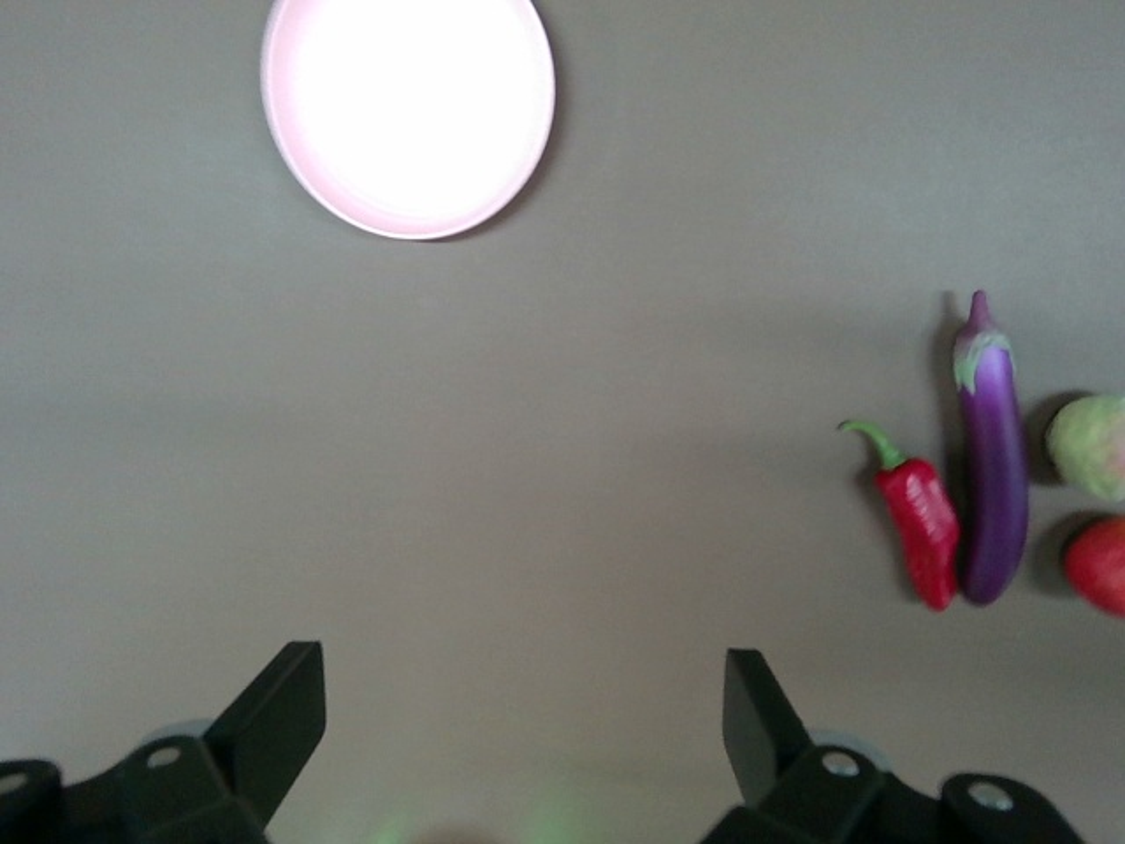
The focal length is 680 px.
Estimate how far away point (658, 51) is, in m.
0.473
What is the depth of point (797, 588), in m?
0.574
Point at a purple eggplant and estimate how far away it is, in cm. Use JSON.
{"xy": [981, 352], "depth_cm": 48.4}
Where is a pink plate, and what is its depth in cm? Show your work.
Pixel: (412, 106)
Opposite edges: (268, 119), (551, 119)
Span in pixels = 551 - 268 = 283 px
Actual span ≈ 19.6 cm
Depth = focal length × actual span / span in pixels = 680 × 19.6 / 283 = 47.1 cm
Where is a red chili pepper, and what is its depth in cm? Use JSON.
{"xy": [923, 514], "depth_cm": 51.5}
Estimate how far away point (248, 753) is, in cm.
11.7
